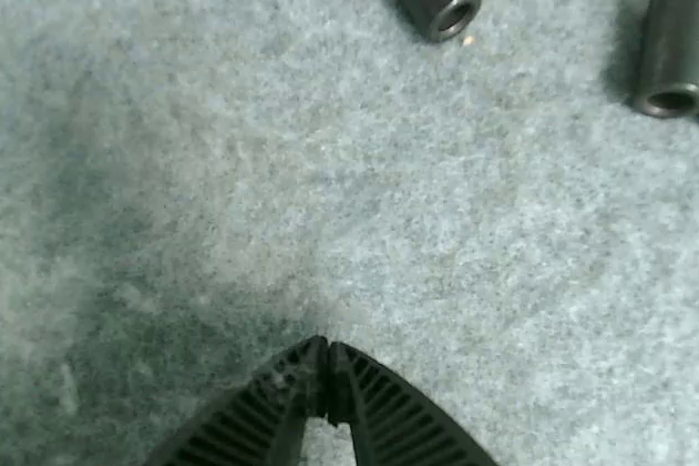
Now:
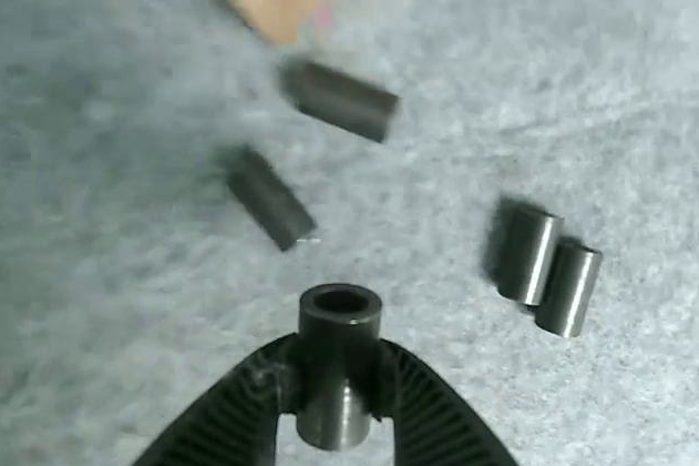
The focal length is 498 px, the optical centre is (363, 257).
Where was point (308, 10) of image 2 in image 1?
out of view
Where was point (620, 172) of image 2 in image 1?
out of view
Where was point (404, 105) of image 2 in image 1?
out of view
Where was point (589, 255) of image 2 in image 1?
out of view
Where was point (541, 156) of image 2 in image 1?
out of view
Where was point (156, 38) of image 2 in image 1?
out of view
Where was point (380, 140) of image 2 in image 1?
out of view
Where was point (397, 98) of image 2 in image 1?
out of view
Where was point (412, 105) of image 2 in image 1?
out of view
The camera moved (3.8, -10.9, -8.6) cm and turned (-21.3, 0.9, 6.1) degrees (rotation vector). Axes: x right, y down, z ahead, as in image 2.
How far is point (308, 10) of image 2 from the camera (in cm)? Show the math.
Same point in image 1: out of view, so can't triangulate
Depth: about 16.6 cm
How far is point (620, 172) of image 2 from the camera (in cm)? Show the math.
Same point in image 1: out of view, so can't triangulate
Depth: about 19.0 cm
